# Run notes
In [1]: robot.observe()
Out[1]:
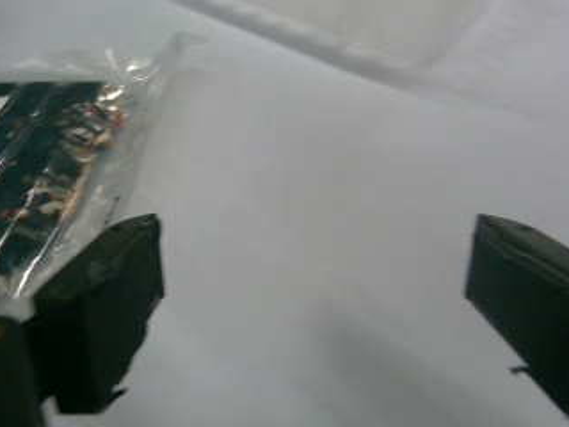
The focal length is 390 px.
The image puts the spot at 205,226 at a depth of 18 cm.
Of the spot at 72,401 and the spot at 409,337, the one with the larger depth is the spot at 409,337.
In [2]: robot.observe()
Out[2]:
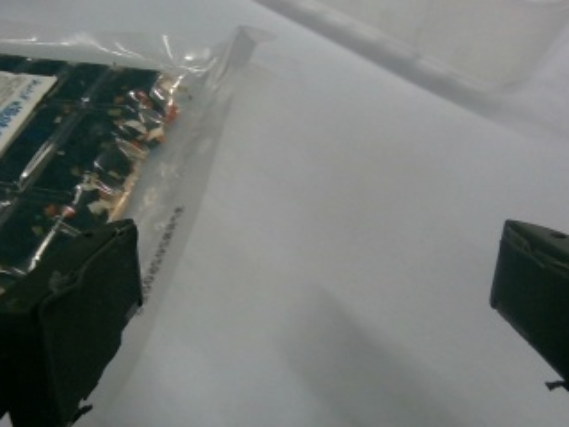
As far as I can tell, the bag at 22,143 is 18 cm from the camera.
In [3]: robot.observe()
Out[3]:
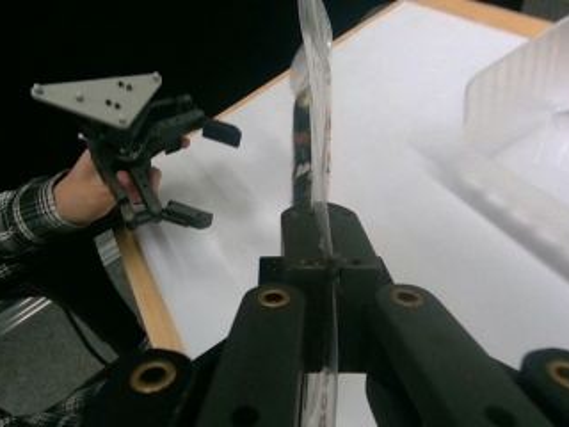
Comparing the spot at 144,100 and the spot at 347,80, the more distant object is the spot at 347,80.
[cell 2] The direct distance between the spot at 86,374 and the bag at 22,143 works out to 15 cm.
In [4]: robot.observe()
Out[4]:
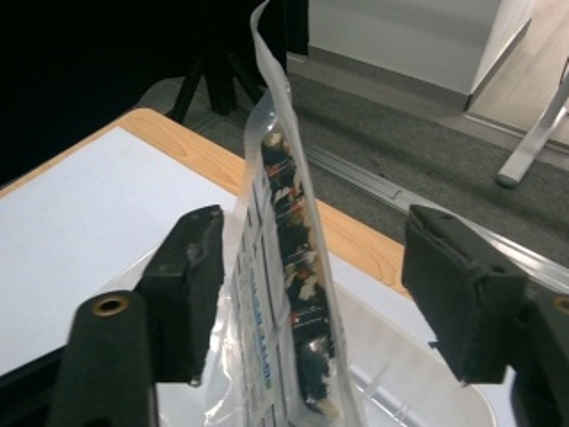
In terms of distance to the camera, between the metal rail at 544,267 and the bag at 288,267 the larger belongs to the metal rail.
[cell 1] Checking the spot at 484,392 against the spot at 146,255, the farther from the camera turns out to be the spot at 484,392.
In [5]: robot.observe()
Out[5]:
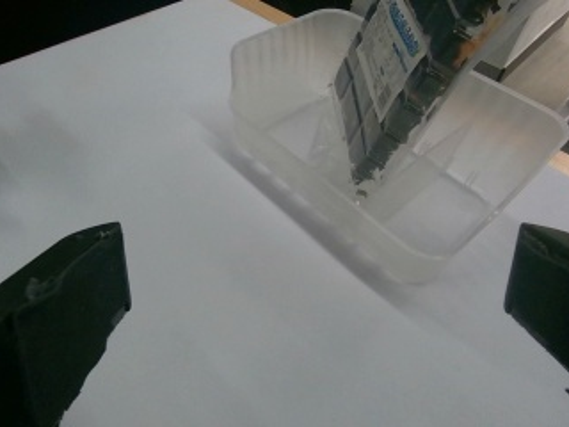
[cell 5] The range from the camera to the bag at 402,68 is 25 cm.
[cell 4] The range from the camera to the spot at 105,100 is 135 cm.
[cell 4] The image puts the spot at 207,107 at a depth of 164 cm.
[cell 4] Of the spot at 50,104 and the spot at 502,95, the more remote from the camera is the spot at 502,95.
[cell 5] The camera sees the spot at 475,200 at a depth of 34 cm.
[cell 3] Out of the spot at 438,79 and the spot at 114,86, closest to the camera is the spot at 114,86.
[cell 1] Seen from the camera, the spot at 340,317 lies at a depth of 15 cm.
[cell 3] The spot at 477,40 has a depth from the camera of 47 cm.
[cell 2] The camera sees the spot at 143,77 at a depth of 20 cm.
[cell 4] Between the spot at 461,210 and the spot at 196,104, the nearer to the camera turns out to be the spot at 461,210.
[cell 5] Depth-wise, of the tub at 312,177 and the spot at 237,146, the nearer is the tub at 312,177.
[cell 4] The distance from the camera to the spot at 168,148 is 52 cm.
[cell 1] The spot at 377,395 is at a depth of 14 cm.
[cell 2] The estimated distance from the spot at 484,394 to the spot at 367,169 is 10 cm.
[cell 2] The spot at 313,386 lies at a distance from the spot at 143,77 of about 17 cm.
